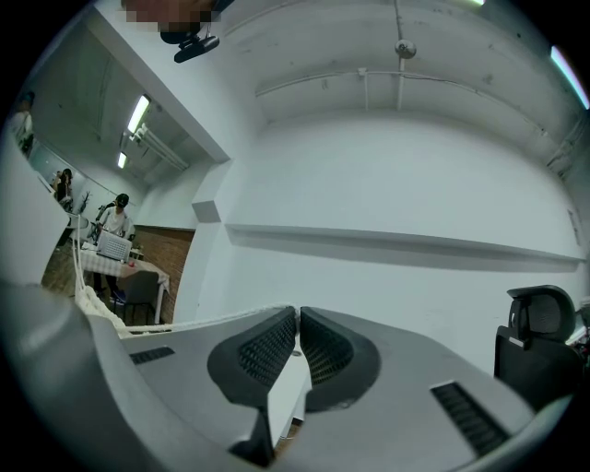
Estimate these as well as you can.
What distance separates point 394,236 from the camera?
A. 66.3 inches
B. 30.4 inches
=> B. 30.4 inches
whats closer to the camera point 316,120 or point 417,312
A. point 417,312
B. point 316,120
=> A. point 417,312
I'd like the distance from the camera to point 327,212.
A. 36.0 inches
B. 111.1 inches
C. 63.3 inches
D. 195.0 inches
=> A. 36.0 inches
Compared with point 327,174, is point 194,200 farther from the camera?
A. Yes
B. No
=> A. Yes
From this vantage point, how far off is point 383,147?
A. 37.6 inches
B. 63.3 inches
=> A. 37.6 inches
Please compute the straight-line distance between point 394,236 and point 316,120.
A. 62.0 inches
B. 99.4 inches
=> A. 62.0 inches
